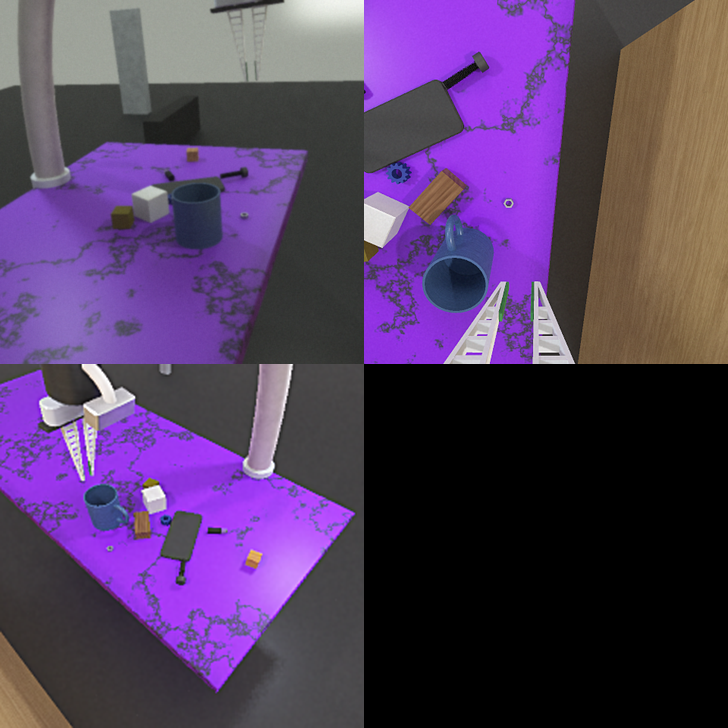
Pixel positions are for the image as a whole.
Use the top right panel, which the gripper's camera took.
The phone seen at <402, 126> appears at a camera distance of 13.5in.
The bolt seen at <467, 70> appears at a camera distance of 13.0in.
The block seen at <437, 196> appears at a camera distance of 13.9in.
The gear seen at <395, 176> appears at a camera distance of 14.1in.
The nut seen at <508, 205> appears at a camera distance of 15.3in.
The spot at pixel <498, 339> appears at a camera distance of 17.5in.
